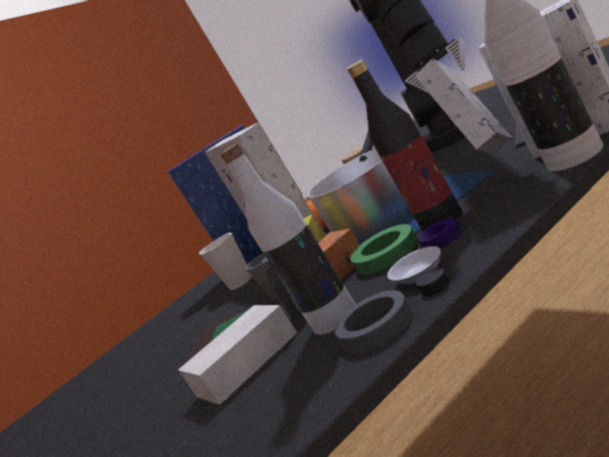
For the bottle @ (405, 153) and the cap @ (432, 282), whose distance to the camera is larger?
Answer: bottle
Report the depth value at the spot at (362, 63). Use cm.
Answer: 98.3
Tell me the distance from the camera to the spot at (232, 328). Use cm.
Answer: 97.8
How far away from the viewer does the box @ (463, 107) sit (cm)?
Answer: 99.7
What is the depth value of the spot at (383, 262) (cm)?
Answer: 100.0
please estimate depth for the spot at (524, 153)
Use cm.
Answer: 114.6
